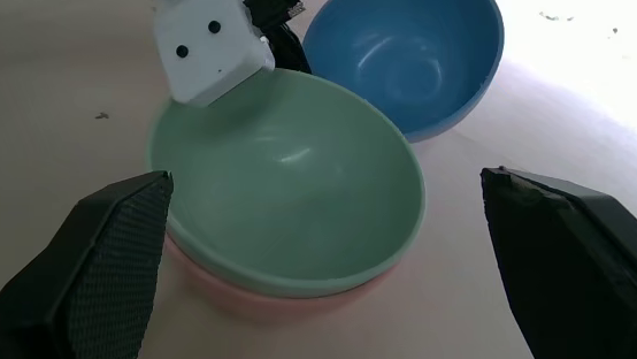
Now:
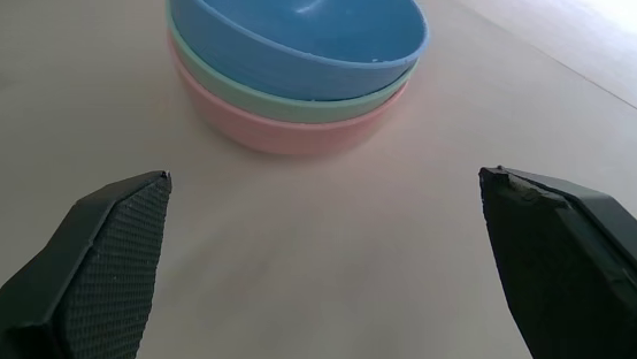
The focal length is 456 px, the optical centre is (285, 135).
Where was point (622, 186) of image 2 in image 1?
hidden
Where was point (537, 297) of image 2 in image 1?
on the gripper
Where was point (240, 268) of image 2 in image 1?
out of view
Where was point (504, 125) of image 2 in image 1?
hidden
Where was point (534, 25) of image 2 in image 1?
[495, 128]
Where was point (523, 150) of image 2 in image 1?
hidden
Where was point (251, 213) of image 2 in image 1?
out of view
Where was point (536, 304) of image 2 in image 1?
on the gripper
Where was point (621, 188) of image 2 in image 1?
hidden
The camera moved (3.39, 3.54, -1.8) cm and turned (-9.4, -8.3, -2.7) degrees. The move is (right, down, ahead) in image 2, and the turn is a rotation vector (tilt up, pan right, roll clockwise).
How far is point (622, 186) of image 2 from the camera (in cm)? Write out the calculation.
Same point in image 1: hidden, so can't triangulate
Depth ≈ 29.3 cm
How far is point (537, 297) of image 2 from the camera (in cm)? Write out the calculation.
Same point in image 1: it moves with the camera, so can't triangulate
Depth ≈ 7.6 cm
